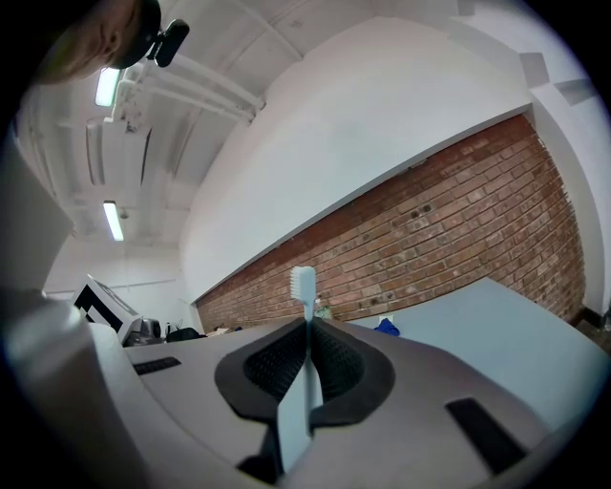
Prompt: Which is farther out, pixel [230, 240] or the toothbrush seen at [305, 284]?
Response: pixel [230, 240]

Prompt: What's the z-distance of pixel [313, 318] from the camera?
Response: roughly 10.4 cm

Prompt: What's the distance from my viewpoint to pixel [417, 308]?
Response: roughly 59.8 cm

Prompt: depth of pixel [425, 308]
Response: roughly 55.8 cm

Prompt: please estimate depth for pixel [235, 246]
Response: roughly 131.4 cm

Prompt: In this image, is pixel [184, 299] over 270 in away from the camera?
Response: no

